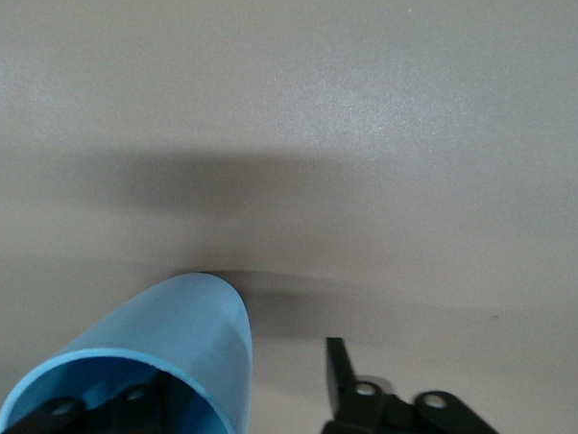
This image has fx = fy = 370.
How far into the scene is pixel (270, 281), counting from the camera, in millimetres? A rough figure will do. 204 millimetres
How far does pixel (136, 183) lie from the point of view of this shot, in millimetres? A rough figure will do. 196 millimetres
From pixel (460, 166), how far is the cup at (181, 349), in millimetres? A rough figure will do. 155 millimetres
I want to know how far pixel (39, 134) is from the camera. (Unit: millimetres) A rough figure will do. 193 millimetres
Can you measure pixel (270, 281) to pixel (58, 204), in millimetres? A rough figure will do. 124 millimetres
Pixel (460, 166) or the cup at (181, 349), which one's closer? the cup at (181, 349)
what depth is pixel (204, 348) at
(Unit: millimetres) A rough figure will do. 131 millimetres
